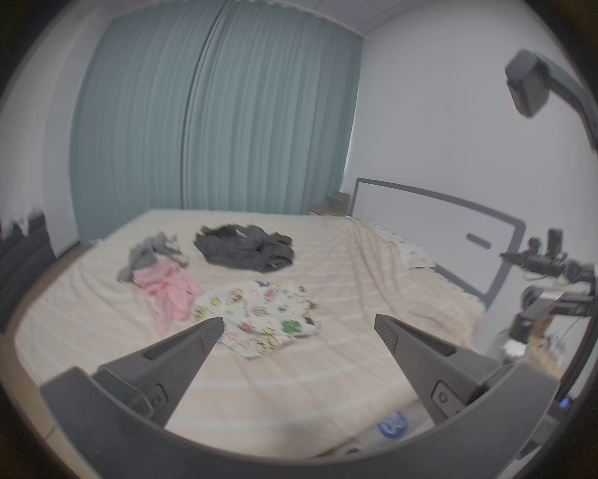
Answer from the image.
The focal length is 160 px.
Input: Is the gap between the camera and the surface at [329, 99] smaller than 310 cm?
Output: Yes
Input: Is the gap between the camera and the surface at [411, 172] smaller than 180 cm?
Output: Yes
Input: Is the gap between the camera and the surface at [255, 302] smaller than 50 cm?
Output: Yes
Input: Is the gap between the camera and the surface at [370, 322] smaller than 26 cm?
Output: No
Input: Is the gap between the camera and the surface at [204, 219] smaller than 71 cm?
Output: No
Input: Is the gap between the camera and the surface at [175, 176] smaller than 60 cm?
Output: No
